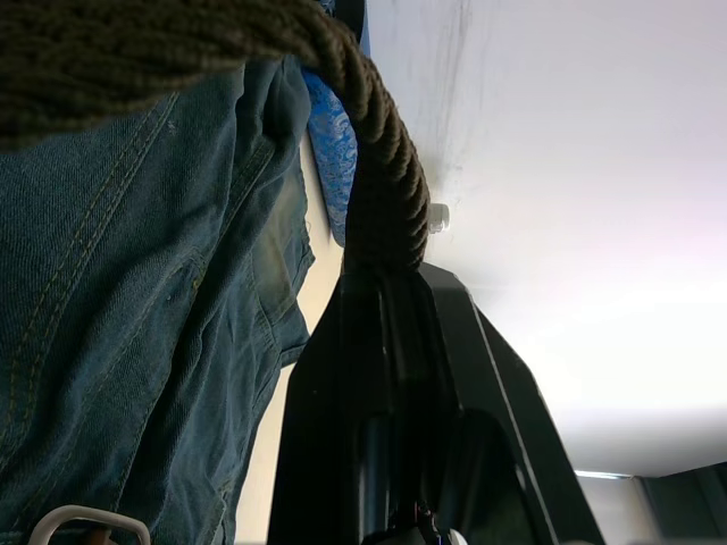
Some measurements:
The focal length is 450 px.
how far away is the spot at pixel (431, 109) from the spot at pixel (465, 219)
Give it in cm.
about 26.8 centimeters
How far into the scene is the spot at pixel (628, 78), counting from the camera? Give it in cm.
about 62.8 centimeters
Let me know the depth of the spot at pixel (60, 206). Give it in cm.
about 13.8 centimeters
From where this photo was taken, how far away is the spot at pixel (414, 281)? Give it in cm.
about 8.2 centimeters
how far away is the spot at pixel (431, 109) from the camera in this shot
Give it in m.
about 0.704 meters
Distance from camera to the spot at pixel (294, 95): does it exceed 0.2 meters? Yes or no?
yes
